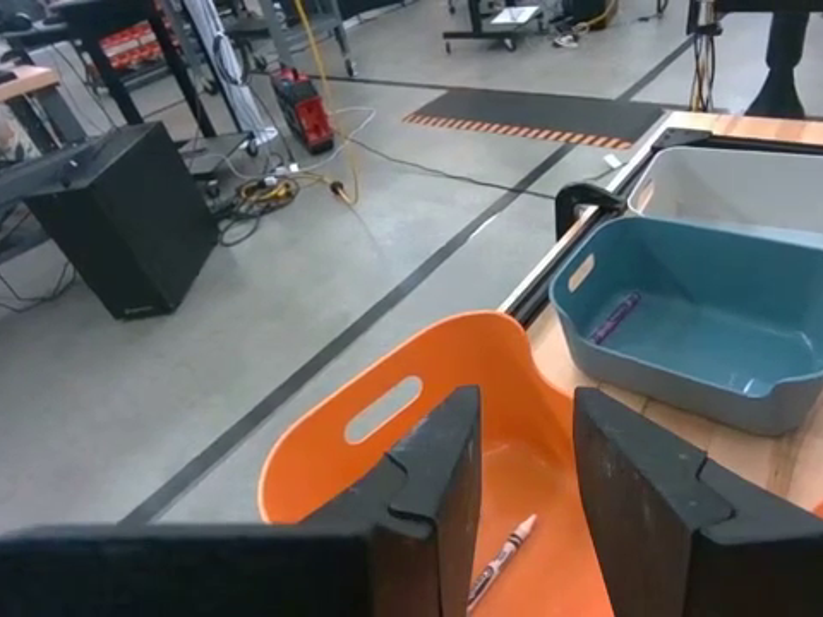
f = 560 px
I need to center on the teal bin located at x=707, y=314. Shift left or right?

right

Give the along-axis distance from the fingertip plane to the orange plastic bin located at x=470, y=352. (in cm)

24.6 centimeters

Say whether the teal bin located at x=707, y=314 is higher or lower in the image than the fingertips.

higher

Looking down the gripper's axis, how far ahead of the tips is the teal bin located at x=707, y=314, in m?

0.365 meters

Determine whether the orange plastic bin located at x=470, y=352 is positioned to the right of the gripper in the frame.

no

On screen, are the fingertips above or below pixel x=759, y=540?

above

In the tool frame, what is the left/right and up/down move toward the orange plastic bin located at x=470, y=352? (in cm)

1.6 centimeters to the left; 9.7 centimeters down

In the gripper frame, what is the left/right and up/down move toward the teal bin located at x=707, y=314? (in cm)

19.1 centimeters to the right; 11.3 centimeters down

